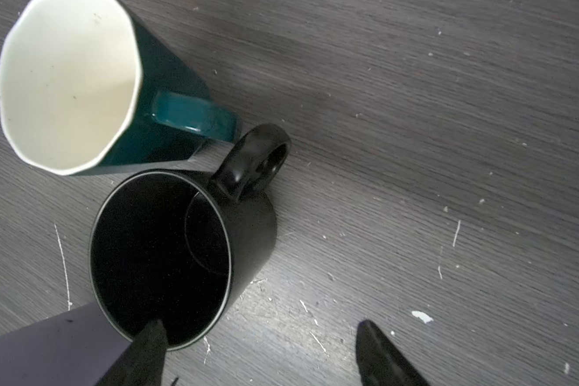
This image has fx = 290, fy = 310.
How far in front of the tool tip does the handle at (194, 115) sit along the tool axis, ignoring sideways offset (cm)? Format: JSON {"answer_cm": 6.9}
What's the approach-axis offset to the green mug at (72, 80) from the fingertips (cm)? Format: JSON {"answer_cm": 11.3}
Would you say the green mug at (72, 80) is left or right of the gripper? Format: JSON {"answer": "left"}
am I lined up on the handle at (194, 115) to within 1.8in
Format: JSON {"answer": false}
